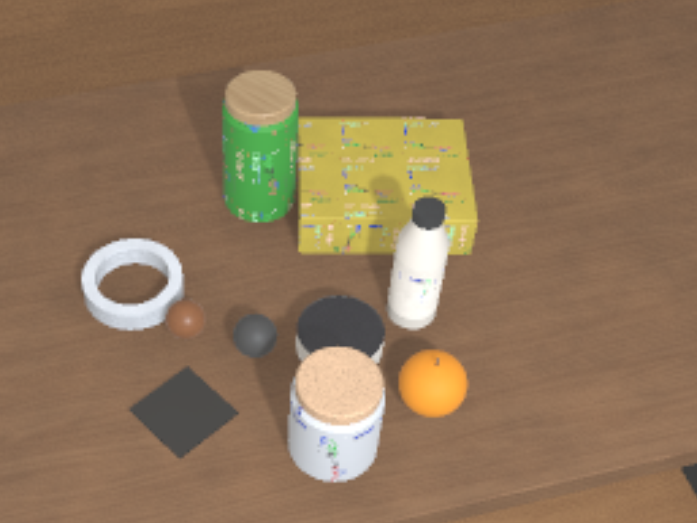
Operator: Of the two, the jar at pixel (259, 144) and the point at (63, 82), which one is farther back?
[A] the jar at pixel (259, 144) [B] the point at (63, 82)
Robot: B
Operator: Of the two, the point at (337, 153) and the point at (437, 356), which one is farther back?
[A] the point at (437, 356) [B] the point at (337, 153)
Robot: B
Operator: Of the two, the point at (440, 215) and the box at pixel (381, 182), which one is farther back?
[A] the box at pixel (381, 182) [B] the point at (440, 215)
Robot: A
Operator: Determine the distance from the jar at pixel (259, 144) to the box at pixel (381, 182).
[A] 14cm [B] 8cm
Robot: A
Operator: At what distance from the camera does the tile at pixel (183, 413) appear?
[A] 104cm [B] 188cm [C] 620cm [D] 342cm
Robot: A
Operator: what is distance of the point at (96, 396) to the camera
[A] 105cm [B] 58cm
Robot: A
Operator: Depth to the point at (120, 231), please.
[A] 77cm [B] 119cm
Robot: B
